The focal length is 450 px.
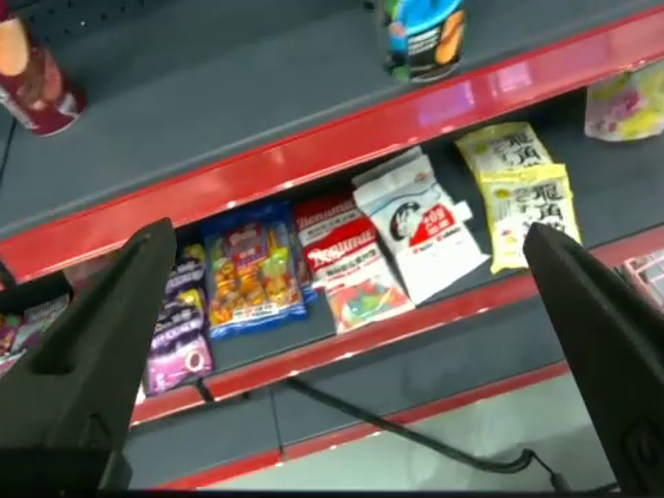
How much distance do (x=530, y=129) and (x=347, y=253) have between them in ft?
1.31

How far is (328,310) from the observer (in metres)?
0.73

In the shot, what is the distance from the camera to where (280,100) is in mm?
390

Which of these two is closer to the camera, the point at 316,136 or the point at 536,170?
the point at 316,136

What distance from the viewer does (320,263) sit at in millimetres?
740

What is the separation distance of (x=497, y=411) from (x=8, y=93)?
106.9 centimetres

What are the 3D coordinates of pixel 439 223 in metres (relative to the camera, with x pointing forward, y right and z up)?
(0.729, 0.169, 0.039)

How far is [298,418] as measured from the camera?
103.6cm

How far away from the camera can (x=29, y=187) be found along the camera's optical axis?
16.11 inches

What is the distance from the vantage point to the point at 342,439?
1.02 m

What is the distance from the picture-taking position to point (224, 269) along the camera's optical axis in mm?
774

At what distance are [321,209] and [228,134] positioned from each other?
446 mm

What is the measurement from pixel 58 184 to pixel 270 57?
22.3 cm

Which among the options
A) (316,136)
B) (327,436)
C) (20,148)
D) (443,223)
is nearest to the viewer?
(316,136)

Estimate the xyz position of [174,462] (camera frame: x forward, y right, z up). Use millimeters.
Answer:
(1035, -362, -494)

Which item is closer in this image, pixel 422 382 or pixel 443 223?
pixel 443 223

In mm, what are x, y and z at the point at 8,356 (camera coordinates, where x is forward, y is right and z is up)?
(801, -581, -193)

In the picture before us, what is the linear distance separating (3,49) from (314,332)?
513mm

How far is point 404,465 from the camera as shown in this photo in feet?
3.38

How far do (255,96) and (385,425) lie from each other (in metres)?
0.82

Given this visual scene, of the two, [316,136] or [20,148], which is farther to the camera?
[20,148]

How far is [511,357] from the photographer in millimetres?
1016

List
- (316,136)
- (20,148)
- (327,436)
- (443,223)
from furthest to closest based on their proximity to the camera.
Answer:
1. (327,436)
2. (443,223)
3. (20,148)
4. (316,136)
